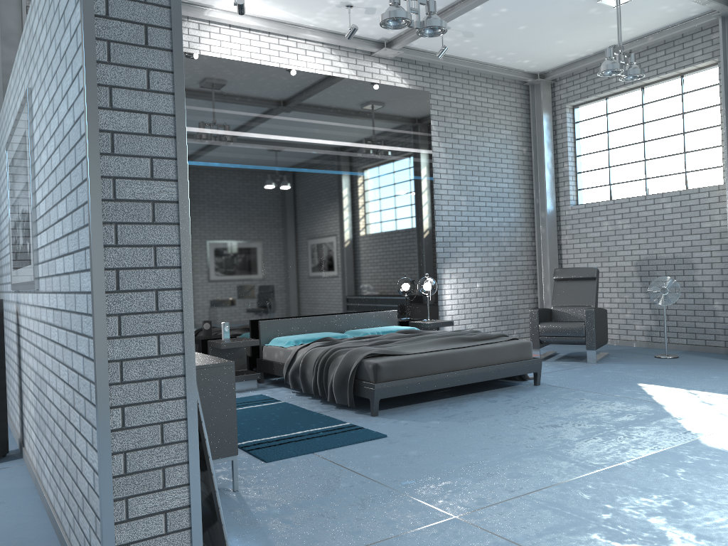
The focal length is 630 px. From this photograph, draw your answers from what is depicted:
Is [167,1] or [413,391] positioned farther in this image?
[413,391]

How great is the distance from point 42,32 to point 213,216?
3.94 meters

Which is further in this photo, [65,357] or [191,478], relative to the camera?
[65,357]

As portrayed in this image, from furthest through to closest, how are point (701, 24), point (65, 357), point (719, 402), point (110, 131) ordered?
point (701, 24)
point (719, 402)
point (65, 357)
point (110, 131)

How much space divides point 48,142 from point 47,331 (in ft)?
2.88

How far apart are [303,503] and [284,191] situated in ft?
15.0

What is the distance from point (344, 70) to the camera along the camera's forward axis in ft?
25.5

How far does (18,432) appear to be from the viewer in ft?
14.6

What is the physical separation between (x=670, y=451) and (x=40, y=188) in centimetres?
371

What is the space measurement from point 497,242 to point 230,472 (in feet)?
20.8

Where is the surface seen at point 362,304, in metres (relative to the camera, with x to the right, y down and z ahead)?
(-0.02, 0.38, 7.66)

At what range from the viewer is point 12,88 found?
4.03 metres

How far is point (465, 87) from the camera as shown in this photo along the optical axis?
8.88m

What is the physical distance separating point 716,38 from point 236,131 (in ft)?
18.8

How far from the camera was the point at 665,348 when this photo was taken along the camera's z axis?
7.40 meters

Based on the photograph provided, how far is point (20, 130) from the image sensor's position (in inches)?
139

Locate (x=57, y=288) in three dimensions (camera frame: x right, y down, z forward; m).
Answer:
(-1.28, 0.07, 2.62)

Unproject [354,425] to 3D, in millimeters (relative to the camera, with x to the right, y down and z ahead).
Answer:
(-70, 1115, 4609)

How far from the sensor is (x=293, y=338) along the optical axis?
652 cm

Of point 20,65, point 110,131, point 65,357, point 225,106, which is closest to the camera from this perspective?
point 110,131

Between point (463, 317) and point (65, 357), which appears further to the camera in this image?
point (463, 317)

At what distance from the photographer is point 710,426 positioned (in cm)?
421

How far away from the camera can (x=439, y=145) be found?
8.59m
